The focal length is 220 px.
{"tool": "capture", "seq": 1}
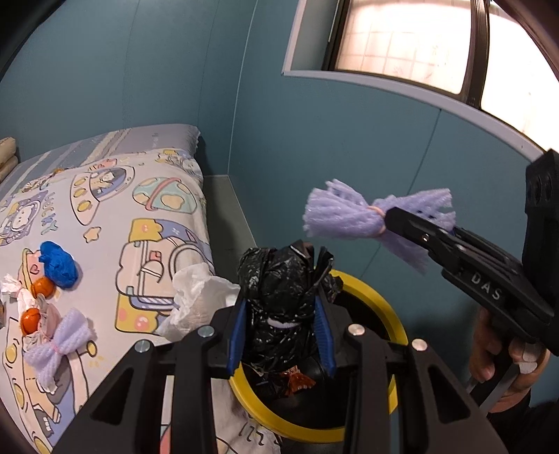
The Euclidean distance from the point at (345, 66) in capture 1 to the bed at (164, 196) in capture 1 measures 0.781 meters.
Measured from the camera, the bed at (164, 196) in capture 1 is 0.471 meters away.
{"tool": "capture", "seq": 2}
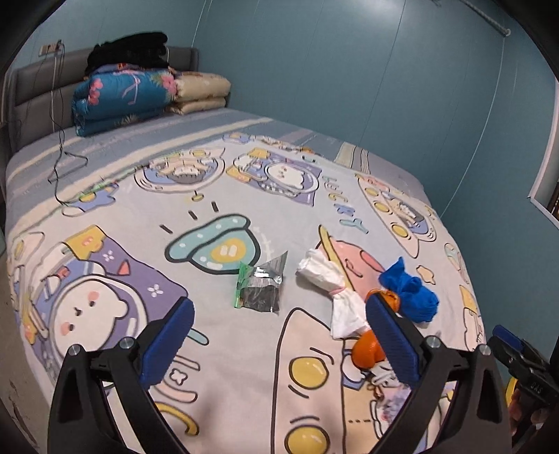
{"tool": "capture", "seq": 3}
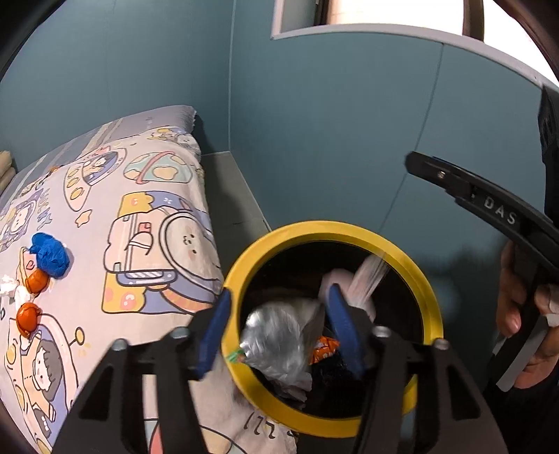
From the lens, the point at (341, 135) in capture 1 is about 0.464 meters away.
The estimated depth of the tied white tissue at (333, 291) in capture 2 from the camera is 0.298 meters.
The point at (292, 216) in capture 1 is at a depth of 0.754 meters.
